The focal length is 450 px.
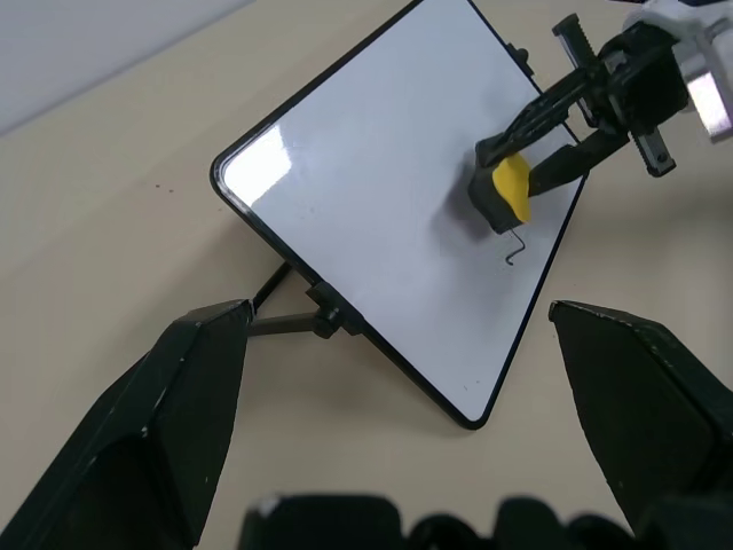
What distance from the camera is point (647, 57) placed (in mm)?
225

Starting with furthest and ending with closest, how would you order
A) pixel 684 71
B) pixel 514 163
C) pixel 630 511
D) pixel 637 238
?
pixel 637 238
pixel 514 163
pixel 684 71
pixel 630 511

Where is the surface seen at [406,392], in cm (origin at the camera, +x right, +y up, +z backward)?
(2.3, -6.7, -26.5)

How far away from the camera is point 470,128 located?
0.996ft

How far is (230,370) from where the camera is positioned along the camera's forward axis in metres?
0.088

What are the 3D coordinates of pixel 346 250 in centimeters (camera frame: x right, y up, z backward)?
(-1.0, 1.3, -22.9)

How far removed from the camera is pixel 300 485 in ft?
0.776

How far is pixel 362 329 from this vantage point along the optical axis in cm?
22.2

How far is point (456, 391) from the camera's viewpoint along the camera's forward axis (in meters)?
0.244

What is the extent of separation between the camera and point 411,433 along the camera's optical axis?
25.0cm

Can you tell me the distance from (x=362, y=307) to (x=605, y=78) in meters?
0.179

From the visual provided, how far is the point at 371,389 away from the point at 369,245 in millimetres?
87

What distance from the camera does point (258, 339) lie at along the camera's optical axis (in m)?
0.291

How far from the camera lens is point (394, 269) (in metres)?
0.243

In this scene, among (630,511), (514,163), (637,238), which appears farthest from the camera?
(637,238)

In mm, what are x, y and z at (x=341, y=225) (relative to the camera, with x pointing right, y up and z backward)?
(-13, 26, -231)

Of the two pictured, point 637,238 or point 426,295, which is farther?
point 637,238

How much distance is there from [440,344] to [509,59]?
0.788 feet

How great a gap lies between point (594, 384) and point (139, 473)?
0.079m

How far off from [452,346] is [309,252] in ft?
0.316

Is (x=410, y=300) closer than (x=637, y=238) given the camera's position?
Yes

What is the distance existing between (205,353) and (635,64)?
255mm
